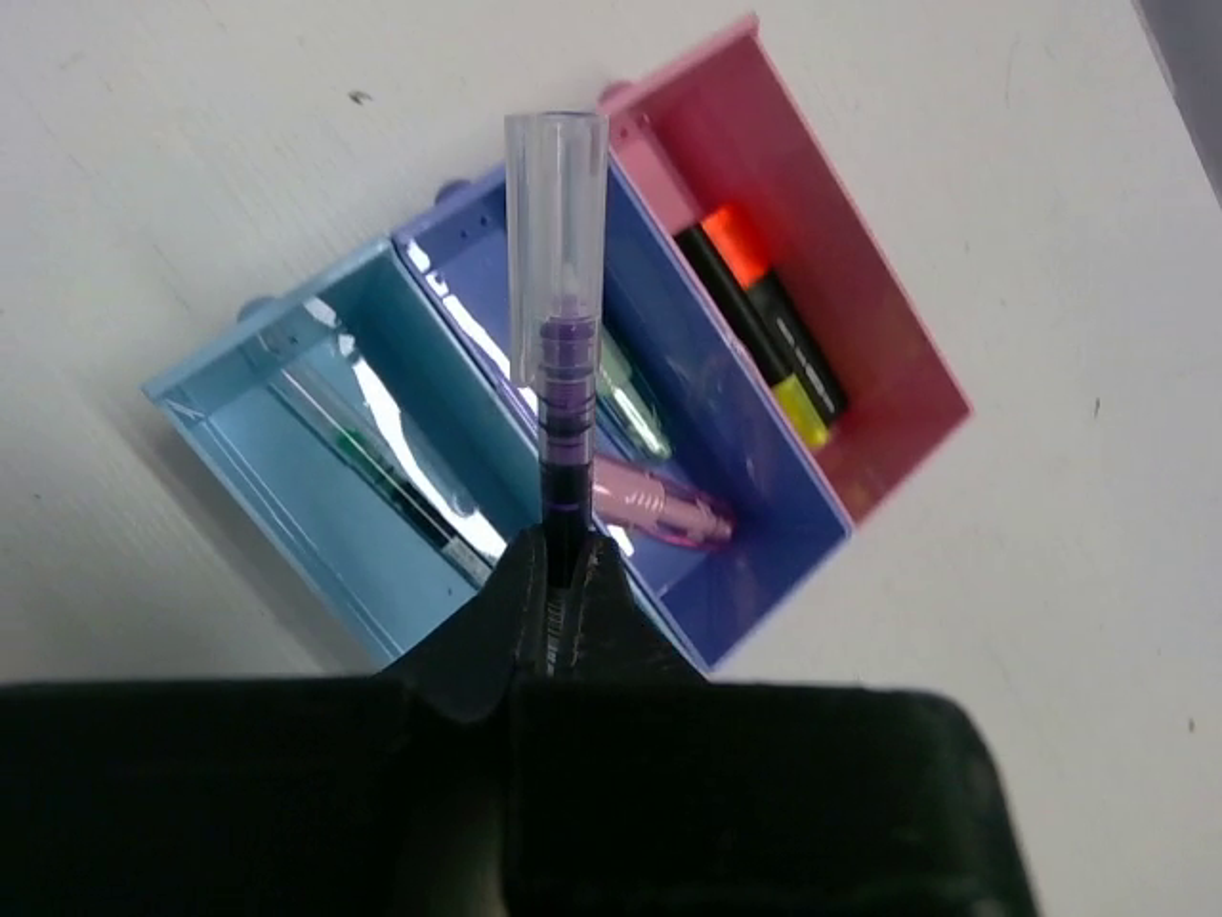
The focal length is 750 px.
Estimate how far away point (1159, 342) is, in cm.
43.8
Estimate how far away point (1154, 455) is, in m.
0.436
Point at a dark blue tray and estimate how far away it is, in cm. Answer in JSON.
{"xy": [669, 354], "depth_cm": 27.8}
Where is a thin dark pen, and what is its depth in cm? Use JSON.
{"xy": [411, 501], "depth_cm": 27.4}
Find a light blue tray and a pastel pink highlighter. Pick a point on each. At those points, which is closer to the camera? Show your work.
Light blue tray: pixel (268, 440), depth: about 25.8 cm
Pastel pink highlighter: pixel (659, 509), depth: about 29.9 cm
Compare the depths: 25.8 < 29.9
Closer to the camera: light blue tray
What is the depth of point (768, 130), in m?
0.273
